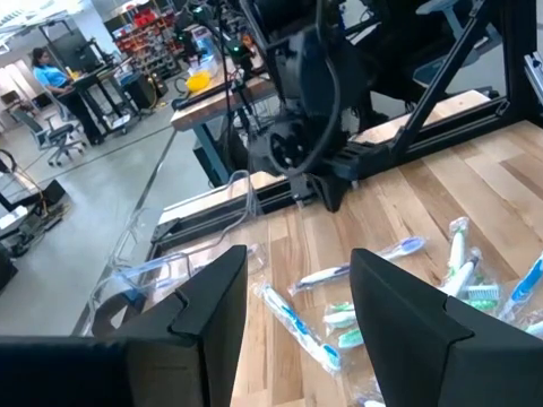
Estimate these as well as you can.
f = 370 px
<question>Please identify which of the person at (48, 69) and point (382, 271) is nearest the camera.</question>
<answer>Point (382, 271), it seems.</answer>
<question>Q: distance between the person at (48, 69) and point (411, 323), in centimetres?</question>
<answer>About 624.8 centimetres.</answer>
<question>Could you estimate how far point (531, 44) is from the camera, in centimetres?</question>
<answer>Roughly 57.3 centimetres from the viewpoint.</answer>
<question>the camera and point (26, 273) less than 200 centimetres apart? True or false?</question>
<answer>false</answer>
